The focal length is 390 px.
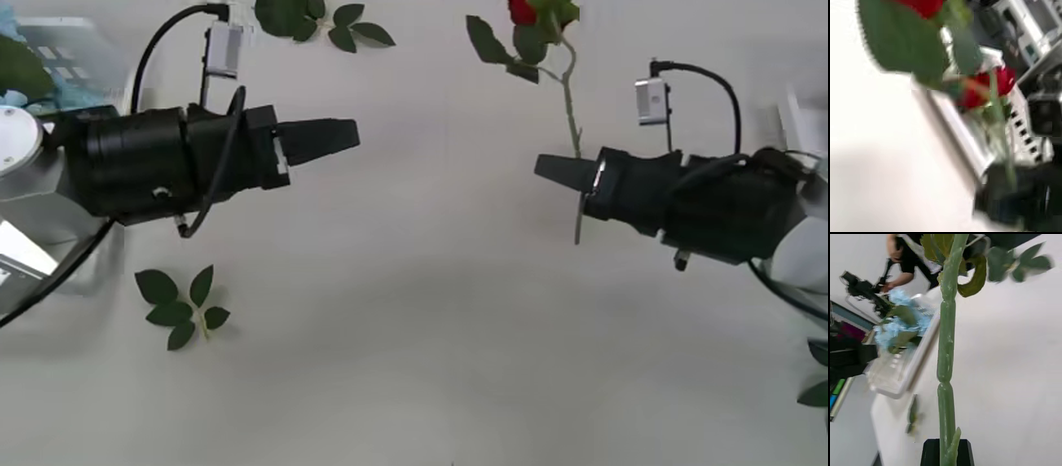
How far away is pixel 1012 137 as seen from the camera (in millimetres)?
955

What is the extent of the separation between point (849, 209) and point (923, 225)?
5.18 inches

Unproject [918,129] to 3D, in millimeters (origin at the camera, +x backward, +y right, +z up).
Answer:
(-681, -47, -25)

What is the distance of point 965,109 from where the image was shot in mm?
838

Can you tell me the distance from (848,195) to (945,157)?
271 millimetres

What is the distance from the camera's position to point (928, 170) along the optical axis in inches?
24.89

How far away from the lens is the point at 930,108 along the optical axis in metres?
0.763

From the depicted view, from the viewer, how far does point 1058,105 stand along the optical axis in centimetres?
34.0

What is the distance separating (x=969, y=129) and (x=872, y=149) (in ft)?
1.055

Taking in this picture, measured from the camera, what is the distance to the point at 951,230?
59.0 centimetres

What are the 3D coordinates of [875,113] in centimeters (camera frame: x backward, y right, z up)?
(-60.0, -10.6, 0.2)

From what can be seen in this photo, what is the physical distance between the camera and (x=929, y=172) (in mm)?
631

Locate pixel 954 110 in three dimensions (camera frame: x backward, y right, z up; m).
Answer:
(-0.755, 0.016, 0.011)

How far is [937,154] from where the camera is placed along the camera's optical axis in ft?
2.256

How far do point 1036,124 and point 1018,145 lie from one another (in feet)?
1.962

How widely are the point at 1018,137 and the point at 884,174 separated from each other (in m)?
0.492

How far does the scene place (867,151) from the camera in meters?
0.535
